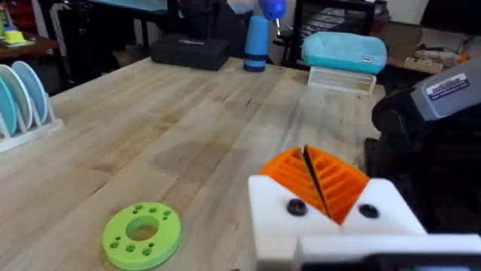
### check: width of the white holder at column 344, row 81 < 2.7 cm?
No

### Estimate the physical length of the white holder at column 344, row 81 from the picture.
18.6 cm

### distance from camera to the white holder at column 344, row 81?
80.4 cm

